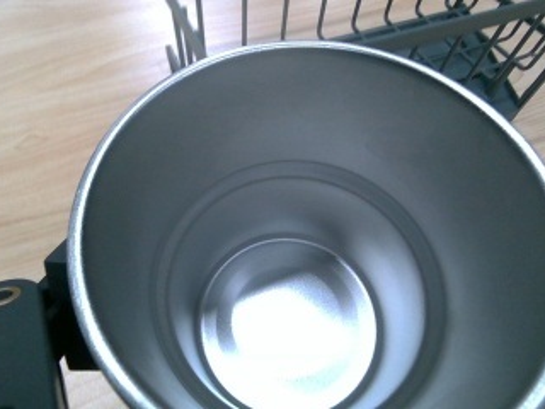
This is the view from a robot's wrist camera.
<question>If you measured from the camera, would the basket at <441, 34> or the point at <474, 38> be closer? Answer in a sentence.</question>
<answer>I'd say the basket at <441, 34>.</answer>
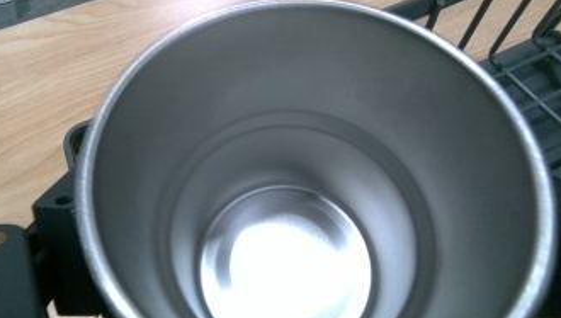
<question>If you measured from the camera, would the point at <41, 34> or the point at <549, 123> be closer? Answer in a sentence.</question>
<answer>I'd say the point at <549, 123>.</answer>
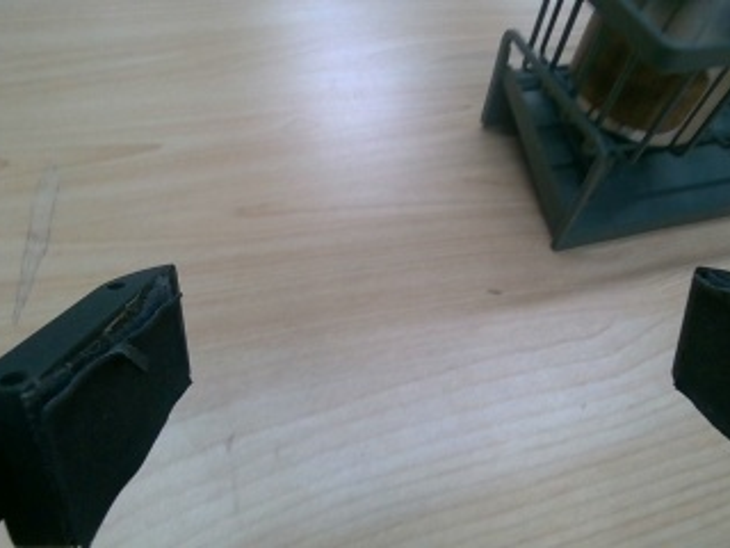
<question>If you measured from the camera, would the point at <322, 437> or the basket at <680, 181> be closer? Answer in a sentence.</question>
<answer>I'd say the point at <322, 437>.</answer>
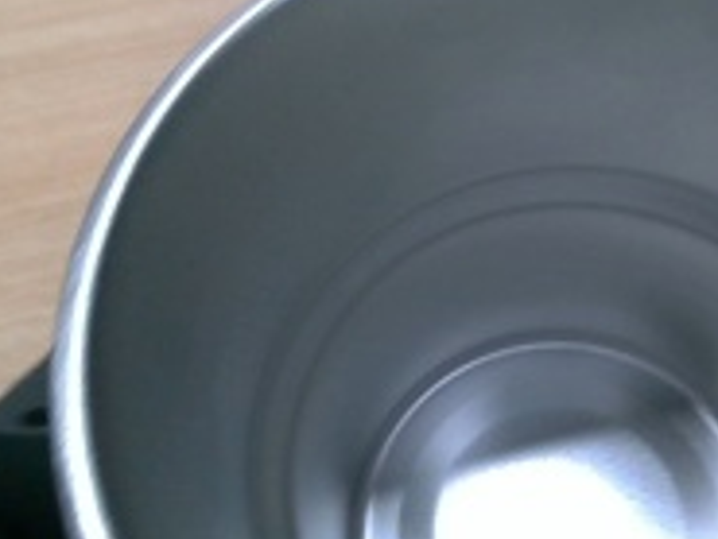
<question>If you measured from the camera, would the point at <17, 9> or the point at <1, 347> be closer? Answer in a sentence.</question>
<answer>I'd say the point at <1, 347>.</answer>
